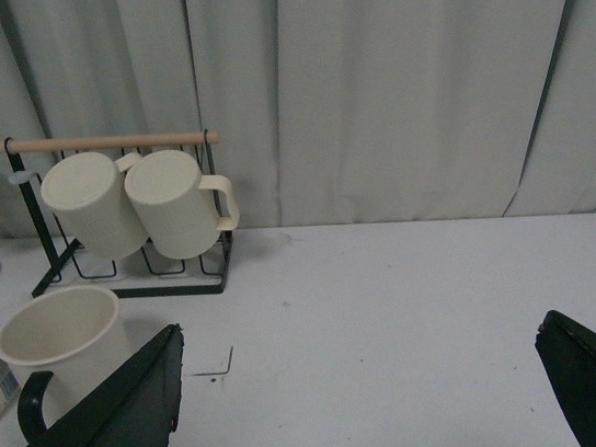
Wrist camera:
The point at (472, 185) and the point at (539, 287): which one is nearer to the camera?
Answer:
The point at (539, 287).
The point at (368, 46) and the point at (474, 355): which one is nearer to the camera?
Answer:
The point at (474, 355).
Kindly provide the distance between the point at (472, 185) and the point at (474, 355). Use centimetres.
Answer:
About 27.5 cm.
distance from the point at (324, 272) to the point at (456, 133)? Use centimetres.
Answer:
About 25.1 cm.
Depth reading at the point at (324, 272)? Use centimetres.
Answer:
About 55.8 cm.
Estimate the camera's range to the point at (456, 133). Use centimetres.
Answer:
About 56.8 cm.
